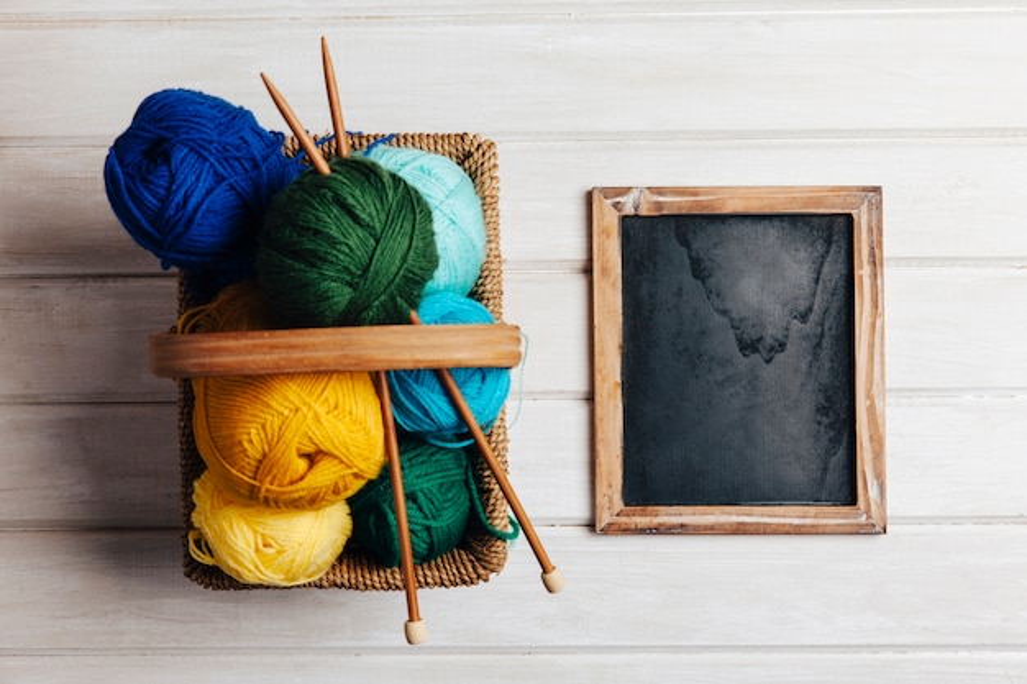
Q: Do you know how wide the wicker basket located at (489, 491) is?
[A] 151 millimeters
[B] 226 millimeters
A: [B] 226 millimeters
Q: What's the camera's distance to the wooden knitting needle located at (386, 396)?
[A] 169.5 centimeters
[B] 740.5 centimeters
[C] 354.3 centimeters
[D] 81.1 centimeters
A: [D] 81.1 centimeters
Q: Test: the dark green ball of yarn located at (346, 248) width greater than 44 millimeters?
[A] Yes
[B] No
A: [A] Yes
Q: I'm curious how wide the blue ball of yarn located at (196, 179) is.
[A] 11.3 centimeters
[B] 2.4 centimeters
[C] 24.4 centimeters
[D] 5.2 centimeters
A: [A] 11.3 centimeters
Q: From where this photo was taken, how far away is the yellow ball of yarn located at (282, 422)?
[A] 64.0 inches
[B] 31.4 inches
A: [B] 31.4 inches
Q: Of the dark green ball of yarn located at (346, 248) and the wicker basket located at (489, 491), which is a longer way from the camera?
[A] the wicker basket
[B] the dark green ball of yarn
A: [A] the wicker basket
